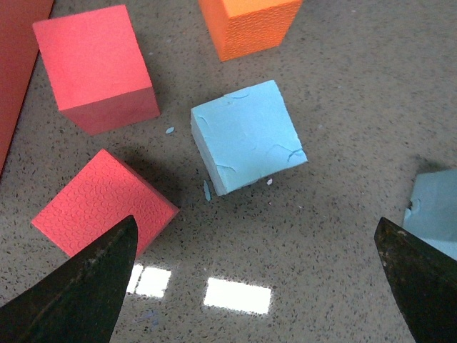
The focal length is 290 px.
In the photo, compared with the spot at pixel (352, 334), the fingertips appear higher.
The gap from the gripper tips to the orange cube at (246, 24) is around 16.9 cm.
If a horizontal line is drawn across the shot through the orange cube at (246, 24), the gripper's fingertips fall below it.
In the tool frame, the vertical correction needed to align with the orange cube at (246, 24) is 5.9 cm up.
